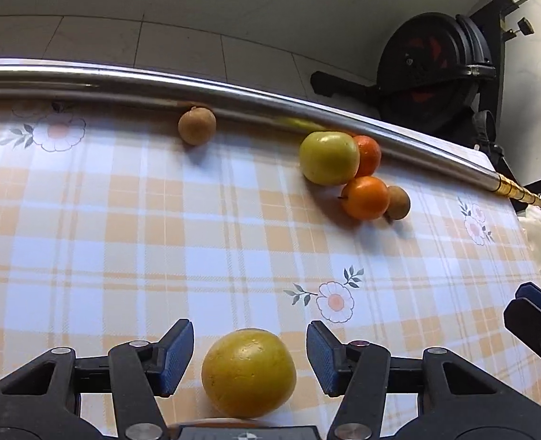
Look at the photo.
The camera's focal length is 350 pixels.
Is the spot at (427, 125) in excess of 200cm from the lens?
No
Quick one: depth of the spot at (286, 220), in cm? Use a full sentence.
Measured from the camera, the spot at (286, 220) is 25.5cm away.
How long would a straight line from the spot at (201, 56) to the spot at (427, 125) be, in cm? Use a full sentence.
The distance of the spot at (201, 56) from the spot at (427, 125) is about 77.8cm.
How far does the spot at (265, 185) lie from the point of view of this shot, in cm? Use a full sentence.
Along the camera's viewing axis, the spot at (265, 185) is 26.3cm out.
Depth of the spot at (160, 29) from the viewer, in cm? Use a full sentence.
The spot at (160, 29) is at a depth of 108.9cm.
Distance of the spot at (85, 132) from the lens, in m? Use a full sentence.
From the viewpoint of this photo, the spot at (85, 132) is 0.220m away.
